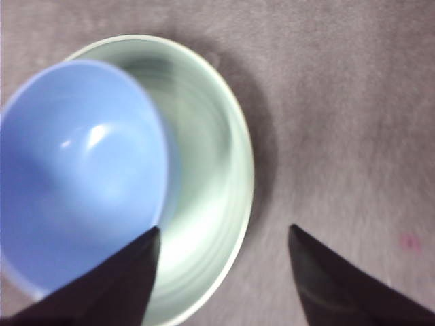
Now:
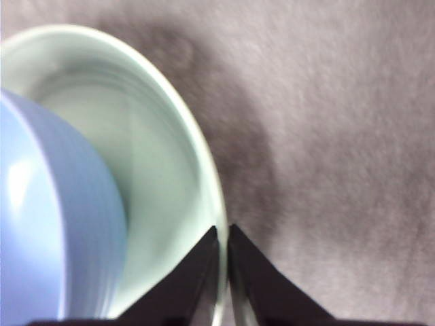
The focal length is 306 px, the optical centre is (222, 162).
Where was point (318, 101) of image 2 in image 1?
[304, 95]
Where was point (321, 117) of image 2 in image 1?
[307, 105]
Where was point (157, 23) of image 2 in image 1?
[194, 42]
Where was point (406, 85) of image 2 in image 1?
[358, 85]
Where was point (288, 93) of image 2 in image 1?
[285, 90]
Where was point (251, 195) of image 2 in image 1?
[260, 157]
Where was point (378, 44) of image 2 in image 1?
[341, 60]
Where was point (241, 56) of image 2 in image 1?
[254, 65]
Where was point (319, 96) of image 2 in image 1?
[305, 92]
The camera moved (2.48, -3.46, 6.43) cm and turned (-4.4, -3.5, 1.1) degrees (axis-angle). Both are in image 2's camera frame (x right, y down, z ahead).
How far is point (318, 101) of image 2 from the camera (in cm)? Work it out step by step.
Same point in image 1: (304, 95)
Lens distortion: small
Corrected for the turn = (304, 95) rotated by (4.4, 3.5, -1.1) degrees = (325, 67)
Shift in y = 67 - 101 = -34 px
Pixels from centre = 67 - 162 = -95 px
Depth = (focal length × move down - pixels from centre × move ahead) / shift = (306 × (-3.46) - (-95) × 6.43) / (-34) = (-1058.76 - (-610.85)) / (-34) = -447.91 / (-34) = 13.2 cm
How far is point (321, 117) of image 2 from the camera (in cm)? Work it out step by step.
Same point in image 1: (307, 105)
Lens distortion: small
Corrected for the turn = (307, 105) rotated by (4.4, 3.5, -1.1) degrees = (328, 77)
Shift in y = 77 - 117 = -40 px
Pixels from centre = 77 - 162 = -85 px
Depth = (focal length × move down - pixels from centre × move ahead) / shift = (306 × (-3.46) - (-85) × 6.43) / (-40) = (-1058.76 - (-546.55)) / (-40) = -512.21 / (-40) = 12.8 cm
